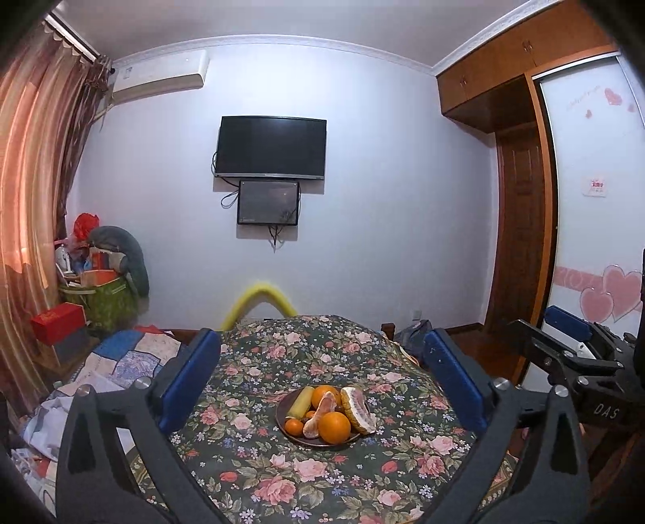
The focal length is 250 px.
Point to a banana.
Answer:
(301, 401)

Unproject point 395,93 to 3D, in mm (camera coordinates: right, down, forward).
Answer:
(601, -1381, 1660)

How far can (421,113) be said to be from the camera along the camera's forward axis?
172.9 cm

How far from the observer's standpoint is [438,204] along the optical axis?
6.152 feet

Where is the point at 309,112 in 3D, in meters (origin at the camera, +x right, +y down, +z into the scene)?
(-0.095, -1.067, 1.564)

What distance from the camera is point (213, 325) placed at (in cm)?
164.3

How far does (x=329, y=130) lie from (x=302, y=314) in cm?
134.8

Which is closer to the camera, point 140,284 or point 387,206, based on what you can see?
point 140,284

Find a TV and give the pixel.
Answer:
(271,147)

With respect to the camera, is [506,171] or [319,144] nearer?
[319,144]

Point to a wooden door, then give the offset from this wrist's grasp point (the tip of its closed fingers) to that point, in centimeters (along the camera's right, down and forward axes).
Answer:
(520, 242), offset (174.7, -18.9, 154.2)

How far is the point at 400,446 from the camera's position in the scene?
0.351m

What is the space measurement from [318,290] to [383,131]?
1.314m

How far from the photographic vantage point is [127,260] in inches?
50.94

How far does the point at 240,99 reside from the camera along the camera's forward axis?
4.748ft

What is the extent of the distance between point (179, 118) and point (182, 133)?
0.137 metres

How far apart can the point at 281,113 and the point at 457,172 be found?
5.087ft

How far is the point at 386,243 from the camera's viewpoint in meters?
1.828

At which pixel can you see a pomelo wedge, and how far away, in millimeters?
(357,409), 411 millimeters

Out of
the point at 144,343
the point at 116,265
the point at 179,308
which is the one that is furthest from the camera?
the point at 179,308

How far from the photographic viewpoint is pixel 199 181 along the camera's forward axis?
1488mm

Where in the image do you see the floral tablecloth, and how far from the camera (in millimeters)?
(282, 355), 762 millimeters
